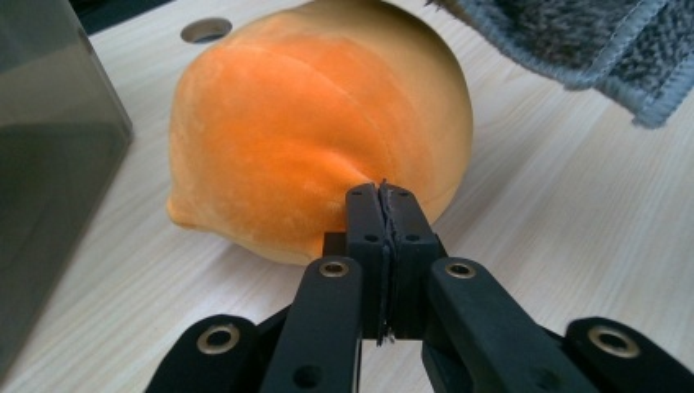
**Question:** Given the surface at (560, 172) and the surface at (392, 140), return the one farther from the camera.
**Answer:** The surface at (560, 172).

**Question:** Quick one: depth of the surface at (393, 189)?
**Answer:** Around 0.100 m.

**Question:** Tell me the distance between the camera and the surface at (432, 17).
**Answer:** Around 0.349 m.

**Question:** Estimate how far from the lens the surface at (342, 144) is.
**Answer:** Around 0.107 m.

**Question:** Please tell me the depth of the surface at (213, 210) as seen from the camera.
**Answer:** Around 0.133 m.

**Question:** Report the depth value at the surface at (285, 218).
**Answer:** Around 0.106 m.

